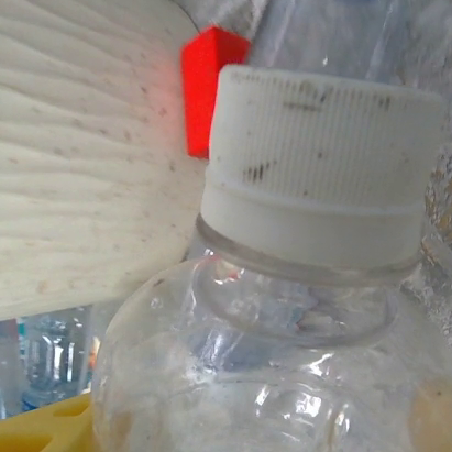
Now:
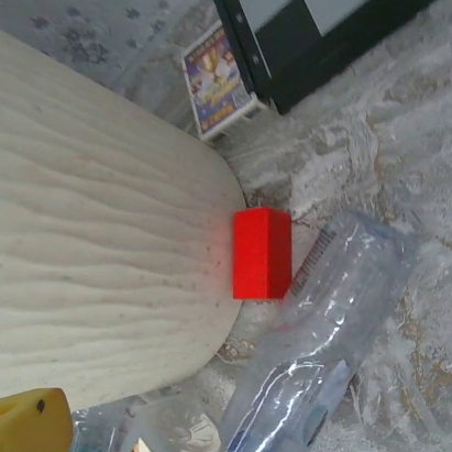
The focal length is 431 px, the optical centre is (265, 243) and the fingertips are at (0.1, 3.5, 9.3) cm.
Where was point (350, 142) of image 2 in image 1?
out of view
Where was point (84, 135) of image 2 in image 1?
out of view
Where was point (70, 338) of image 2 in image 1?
out of view
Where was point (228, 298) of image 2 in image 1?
[185, 159]
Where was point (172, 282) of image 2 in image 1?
[89, 124]
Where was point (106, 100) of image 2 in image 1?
out of view
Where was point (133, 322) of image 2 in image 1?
[37, 174]
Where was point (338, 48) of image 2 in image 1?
out of view
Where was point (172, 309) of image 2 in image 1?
[98, 163]
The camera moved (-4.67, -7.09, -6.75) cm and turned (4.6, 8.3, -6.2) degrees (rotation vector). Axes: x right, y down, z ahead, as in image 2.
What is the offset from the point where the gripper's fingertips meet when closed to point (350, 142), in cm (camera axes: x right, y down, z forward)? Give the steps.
Same point in image 1: out of view, so can't triangulate
Estimated depth ≈ 28.3 cm
Right of the camera = (x − centre x) × depth ÷ focal length = (350 − 265) × 28.3 ÷ 431 = 5.6 cm
Down from the camera = (y − centre y) × depth ÷ focal length = (142 − 243) × 28.3 ÷ 431 = -6.6 cm
From the fingertips = (right, down, depth) − fingertips = (5.6, -6.6, 28.3) − (0.1, 3.5, 9.3) = (5.5, -10.1, 19.0) cm
Would closing now pinch that exact spot? no
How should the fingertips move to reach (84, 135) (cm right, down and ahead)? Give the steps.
Same point in image 1: out of view, so can't triangulate
Estimated depth ≈ 21.1 cm
Right of the camera = (x − centre x) × depth ÷ focal length = (84 − 265) × 21.1 ÷ 431 = -8.9 cm
Down from the camera = (y − centre y) × depth ÷ focal length = (135 − 243) × 21.1 ÷ 431 = -5.3 cm
From the fingertips = (right, down, depth) − fingertips = (-8.9, -5.3, 21.1) − (0.1, 3.5, 9.3) = (-9.0, -8.8, 11.8) cm
Would closing now pinch that exact spot? no
